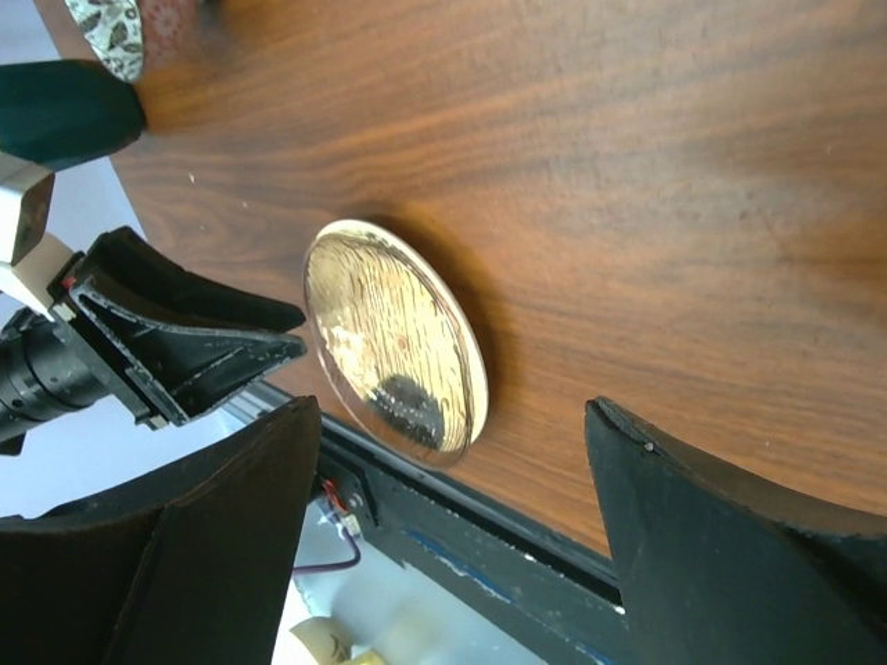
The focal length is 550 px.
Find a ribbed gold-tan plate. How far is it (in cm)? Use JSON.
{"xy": [398, 349], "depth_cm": 32.7}
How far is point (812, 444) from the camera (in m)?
0.188
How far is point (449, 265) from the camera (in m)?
0.278
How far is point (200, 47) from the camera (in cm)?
34.9
